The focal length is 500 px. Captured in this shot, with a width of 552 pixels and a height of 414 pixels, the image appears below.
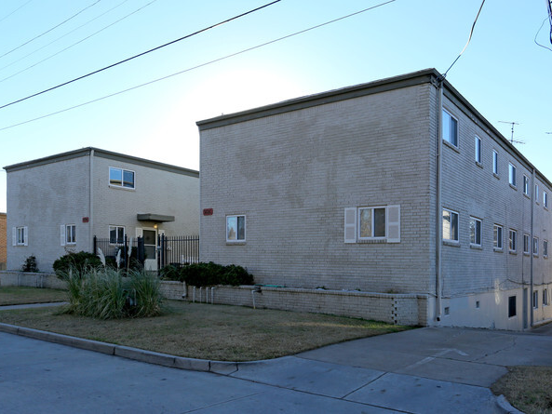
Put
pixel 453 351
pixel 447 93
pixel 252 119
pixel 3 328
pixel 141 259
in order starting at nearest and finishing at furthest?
pixel 453 351, pixel 3 328, pixel 447 93, pixel 252 119, pixel 141 259

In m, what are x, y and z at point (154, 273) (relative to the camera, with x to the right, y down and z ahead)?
(-3.17, 1.74, 13.10)

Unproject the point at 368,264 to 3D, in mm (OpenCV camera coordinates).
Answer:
(2535, 1586, 13849)

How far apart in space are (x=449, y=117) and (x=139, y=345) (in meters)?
10.6

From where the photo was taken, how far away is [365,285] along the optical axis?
45.4ft

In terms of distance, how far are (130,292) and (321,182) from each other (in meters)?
6.28

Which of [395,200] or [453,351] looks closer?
[453,351]

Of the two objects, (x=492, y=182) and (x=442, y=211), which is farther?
(x=492, y=182)

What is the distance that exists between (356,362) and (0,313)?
34.0 ft

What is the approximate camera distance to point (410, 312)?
12.5m

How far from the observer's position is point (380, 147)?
1386 centimetres

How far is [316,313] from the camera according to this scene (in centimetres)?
1360

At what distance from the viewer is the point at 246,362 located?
7817mm

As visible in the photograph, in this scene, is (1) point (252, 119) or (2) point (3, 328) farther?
(1) point (252, 119)

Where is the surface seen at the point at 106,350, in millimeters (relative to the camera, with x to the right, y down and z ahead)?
(-3053, 2583, 9081)

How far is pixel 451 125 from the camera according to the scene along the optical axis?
48.9 ft

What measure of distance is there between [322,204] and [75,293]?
285 inches

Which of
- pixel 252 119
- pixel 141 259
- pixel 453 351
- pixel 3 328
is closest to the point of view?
pixel 453 351

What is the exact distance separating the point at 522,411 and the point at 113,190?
73.4 feet

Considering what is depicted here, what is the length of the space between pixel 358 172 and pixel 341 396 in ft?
28.4

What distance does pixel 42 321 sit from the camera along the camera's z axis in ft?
39.4

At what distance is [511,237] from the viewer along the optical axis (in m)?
21.1

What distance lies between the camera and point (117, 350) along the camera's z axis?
8894 mm
